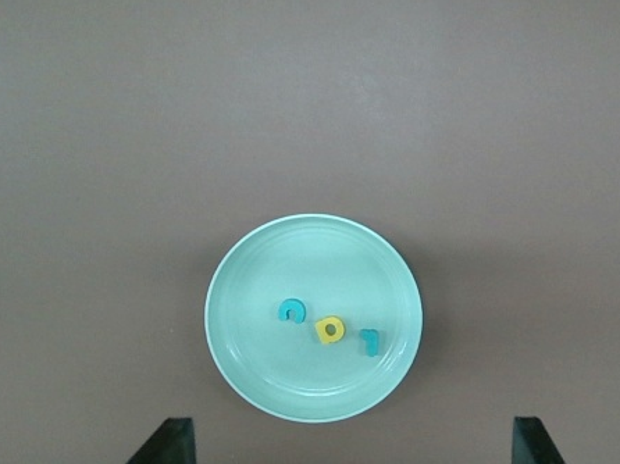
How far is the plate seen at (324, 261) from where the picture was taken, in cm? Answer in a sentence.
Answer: The distance between the lens and the plate seen at (324, 261) is 50.6 cm.
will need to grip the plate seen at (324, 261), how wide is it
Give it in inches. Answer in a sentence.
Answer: The plate seen at (324, 261) measures 7.8 in across.
